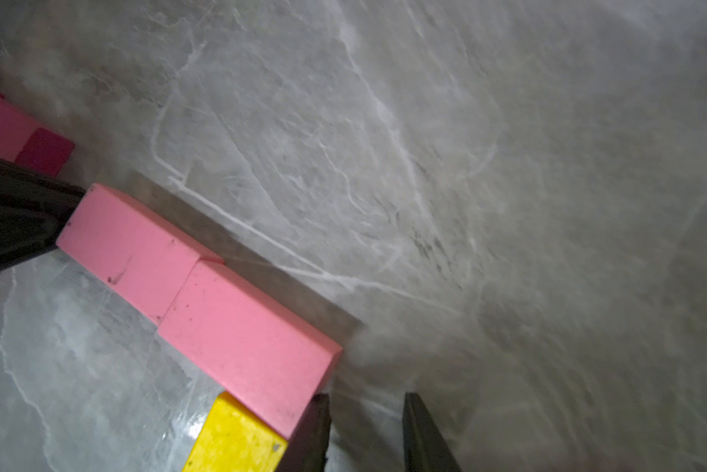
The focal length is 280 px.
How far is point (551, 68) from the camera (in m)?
0.113
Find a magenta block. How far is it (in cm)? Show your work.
Position in the image: (239, 334)
Endpoints: (176, 296), (314, 392)
Apparent size = sqrt((314 - 176)**2 + (392 - 296)**2) = 168 px
Physical size ~ 6.0 cm
Distance from the camera = focal length * physical size / apparent size = 280 * 6.0 / 168 = 10.0 cm
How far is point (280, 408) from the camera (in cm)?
9.1
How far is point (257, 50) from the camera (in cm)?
13.4
